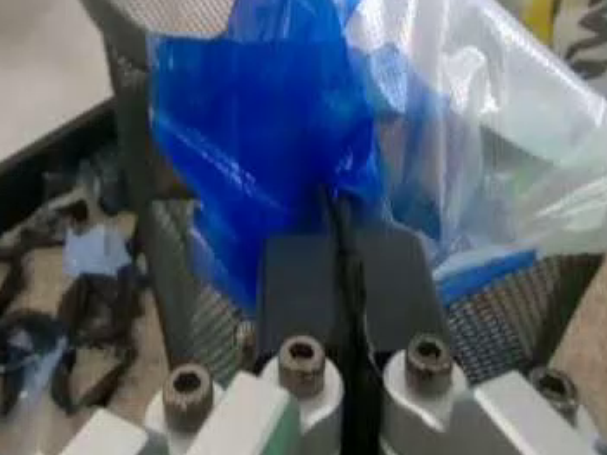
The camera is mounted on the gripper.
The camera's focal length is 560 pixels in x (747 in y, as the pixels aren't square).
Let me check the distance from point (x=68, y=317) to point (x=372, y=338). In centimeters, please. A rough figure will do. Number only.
40
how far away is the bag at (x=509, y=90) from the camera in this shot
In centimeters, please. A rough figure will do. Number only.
13
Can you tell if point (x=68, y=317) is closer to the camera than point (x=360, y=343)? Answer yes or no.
No.
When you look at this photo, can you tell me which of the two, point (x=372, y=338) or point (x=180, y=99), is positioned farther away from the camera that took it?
point (x=180, y=99)
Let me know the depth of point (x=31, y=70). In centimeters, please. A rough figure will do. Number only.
46
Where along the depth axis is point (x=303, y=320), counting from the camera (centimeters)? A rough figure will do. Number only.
9
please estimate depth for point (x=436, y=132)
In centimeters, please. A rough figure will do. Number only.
13
